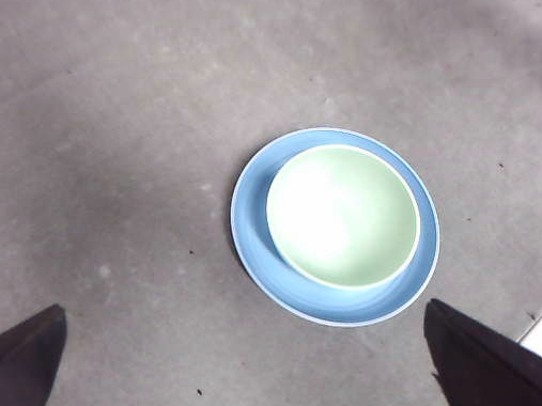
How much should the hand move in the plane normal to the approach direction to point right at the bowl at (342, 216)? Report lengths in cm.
It's 9.4 cm right and 11.5 cm down in the gripper's frame.
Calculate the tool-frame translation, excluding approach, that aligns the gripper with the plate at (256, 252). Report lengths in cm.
Move 0.7 cm right and 13.6 cm down.
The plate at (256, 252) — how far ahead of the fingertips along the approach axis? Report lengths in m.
Something like 0.305 m.
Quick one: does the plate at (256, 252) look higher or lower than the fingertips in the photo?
In the photo, the plate at (256, 252) appears higher than the fingertips.
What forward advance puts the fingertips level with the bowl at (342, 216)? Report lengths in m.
Roughly 0.344 m.
